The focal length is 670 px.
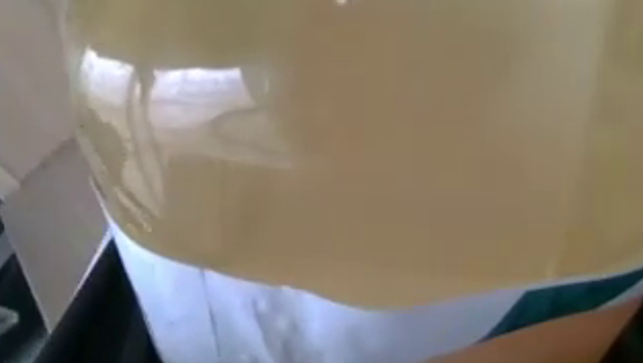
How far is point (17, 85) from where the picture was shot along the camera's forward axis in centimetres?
54.4

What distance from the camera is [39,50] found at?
1.794ft

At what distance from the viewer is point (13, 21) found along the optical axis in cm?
53.3

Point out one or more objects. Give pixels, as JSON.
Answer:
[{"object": "bottle", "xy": [422, 171]}]

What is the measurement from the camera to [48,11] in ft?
1.783
